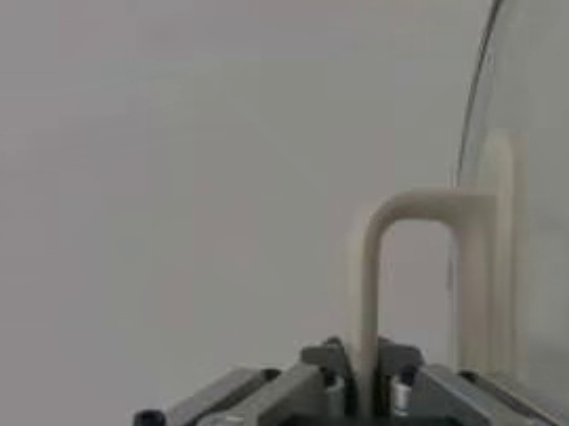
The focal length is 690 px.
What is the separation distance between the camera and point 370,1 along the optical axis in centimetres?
56.7

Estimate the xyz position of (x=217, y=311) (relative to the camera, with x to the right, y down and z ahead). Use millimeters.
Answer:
(-56, 83, 597)

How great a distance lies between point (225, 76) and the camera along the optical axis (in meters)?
0.590

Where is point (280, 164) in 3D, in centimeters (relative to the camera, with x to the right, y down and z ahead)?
(-0.3, -4.1, 59.1)

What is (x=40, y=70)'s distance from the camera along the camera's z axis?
59.2cm

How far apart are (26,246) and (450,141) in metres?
0.368

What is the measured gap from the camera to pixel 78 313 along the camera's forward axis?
60.2 centimetres

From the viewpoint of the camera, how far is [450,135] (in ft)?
1.865

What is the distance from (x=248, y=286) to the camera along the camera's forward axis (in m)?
0.595

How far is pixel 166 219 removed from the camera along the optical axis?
0.594 meters

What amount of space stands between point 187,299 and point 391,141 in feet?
0.716

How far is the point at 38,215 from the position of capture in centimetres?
59.8

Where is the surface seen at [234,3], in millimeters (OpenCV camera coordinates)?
(-42, -178, 584)

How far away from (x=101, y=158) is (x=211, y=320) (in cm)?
16.5

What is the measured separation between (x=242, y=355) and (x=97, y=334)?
0.409 ft

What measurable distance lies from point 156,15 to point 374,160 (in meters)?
0.223

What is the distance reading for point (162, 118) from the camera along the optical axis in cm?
59.1

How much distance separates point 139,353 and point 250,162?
18.8 cm
